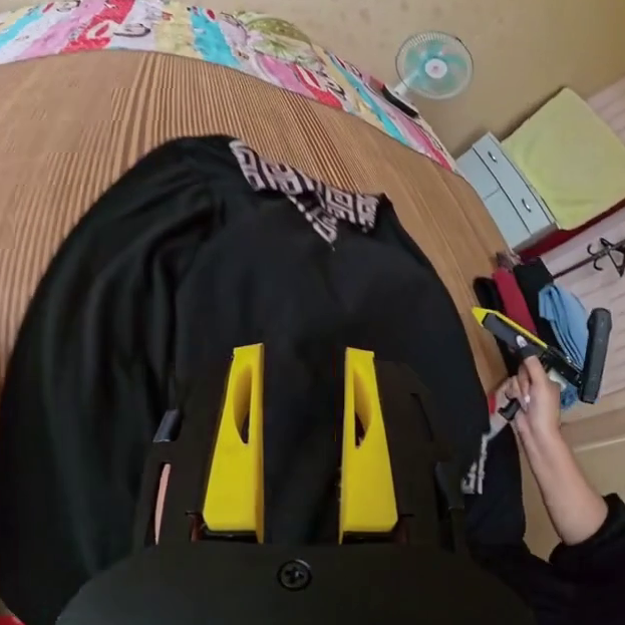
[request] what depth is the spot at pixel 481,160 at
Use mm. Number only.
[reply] 2209
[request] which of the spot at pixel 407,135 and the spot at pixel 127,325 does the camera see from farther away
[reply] spot at pixel 407,135
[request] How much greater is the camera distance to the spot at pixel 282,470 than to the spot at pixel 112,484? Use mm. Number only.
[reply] 83
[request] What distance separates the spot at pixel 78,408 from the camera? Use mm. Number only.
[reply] 183
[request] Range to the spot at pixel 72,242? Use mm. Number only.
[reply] 241
